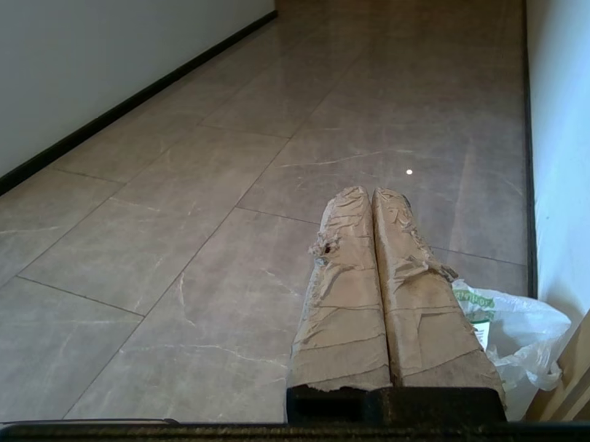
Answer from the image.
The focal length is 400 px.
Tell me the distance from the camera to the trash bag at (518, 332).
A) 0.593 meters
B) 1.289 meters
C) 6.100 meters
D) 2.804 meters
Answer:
A
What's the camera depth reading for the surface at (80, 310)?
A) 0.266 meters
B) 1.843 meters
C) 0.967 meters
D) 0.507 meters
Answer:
C
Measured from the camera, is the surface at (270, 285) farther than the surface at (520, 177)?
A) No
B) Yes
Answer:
A
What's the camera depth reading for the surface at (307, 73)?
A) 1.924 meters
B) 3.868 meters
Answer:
A
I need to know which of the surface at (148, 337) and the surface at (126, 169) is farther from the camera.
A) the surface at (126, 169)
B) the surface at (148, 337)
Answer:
A
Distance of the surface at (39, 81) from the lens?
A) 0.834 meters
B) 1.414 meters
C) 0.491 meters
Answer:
B
